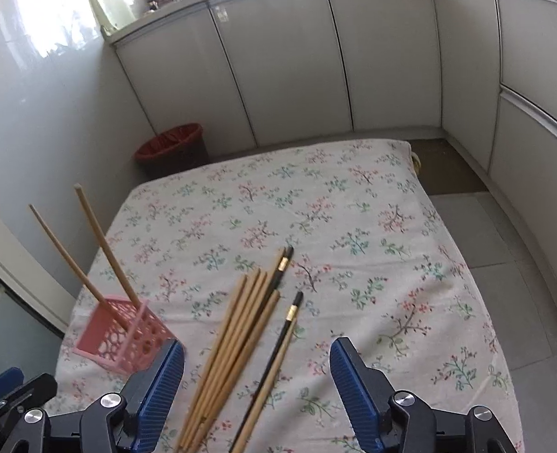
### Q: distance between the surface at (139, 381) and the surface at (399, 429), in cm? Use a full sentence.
The distance from the surface at (139, 381) to the surface at (399, 429) is 8.2 cm.

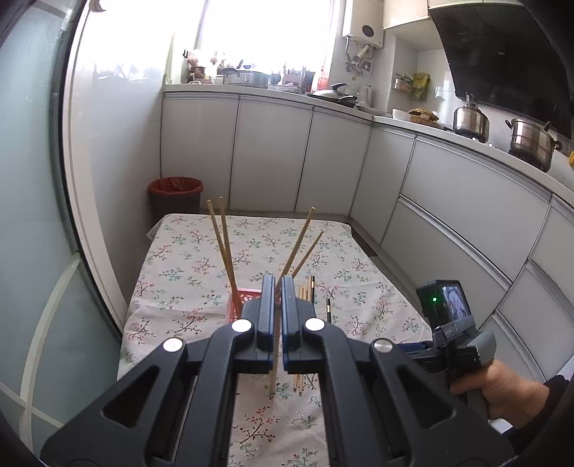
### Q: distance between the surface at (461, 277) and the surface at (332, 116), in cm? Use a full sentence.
The distance from the surface at (461, 277) to the surface at (332, 116) is 103.3 cm.

